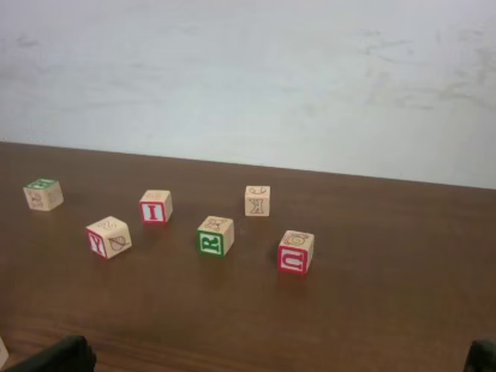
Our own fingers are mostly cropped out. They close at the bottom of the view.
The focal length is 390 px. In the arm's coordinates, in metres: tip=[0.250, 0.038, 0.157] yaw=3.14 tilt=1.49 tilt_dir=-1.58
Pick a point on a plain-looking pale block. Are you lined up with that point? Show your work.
Plain-looking pale block: pixel (107, 232)
Where the gripper would land if lowered vertically: below the picture
Offset right in the picture ≈ -0.172 m
Offset up in the picture ≈ 0.275 m
Picture right, in the arm's axes = (cos(yaw), sin(yaw)) = (cos(3.14), sin(3.14)) = (-1.000, 0.002)
Picture up, in the arm's axes = (-sin(yaw), cos(yaw)) = (-0.002, -1.000)
Move = offset right * picture right + offset up * picture up = -0.172 * (-1.000, 0.002) + 0.275 * (-0.002, -1.000) = (0.171, -0.275) m
New position = tip + move = (0.250, 0.038) + (0.171, -0.275) = (0.421, -0.237) m
Distance to move = sqrt(0.171^2 + (-0.275)^2) = 0.324 m
Lined up (within 0.02 m)? 0.324 >= 0.02, so no
